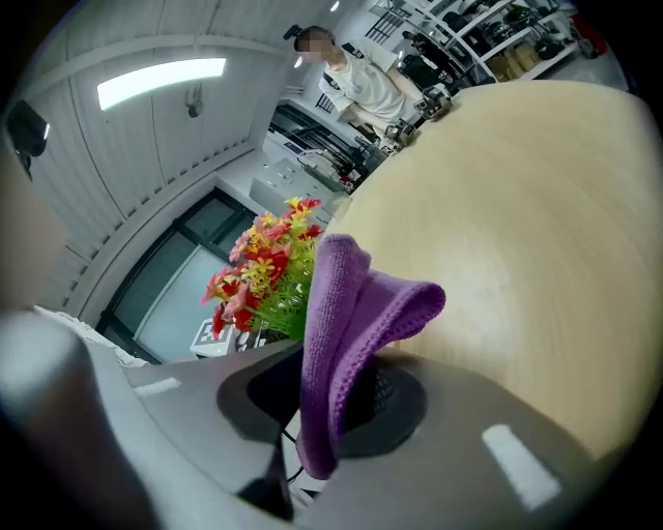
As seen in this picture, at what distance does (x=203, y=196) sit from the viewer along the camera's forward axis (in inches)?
88.31

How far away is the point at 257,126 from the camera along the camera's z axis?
94.74 inches

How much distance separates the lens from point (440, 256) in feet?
0.552

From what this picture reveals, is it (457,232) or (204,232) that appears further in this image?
(204,232)

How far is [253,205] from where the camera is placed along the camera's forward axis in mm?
2466

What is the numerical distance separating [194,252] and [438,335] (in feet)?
9.441

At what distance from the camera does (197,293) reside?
1848mm

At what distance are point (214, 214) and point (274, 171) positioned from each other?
1.327 m

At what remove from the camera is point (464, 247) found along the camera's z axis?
5.57 inches

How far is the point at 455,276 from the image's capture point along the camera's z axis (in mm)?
137

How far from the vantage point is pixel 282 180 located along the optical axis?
2.244 m

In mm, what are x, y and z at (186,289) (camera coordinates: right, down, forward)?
(-2034, 366, 1786)

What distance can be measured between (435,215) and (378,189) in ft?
1.241

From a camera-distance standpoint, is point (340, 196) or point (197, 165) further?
point (197, 165)

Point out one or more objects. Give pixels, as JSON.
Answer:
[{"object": "purple cloth", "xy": [347, 310]}]

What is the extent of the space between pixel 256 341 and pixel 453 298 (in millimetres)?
245

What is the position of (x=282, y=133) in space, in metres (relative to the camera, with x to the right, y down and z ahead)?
(-1.356, -3.892, 3.732)

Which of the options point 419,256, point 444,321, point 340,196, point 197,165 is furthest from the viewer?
point 197,165
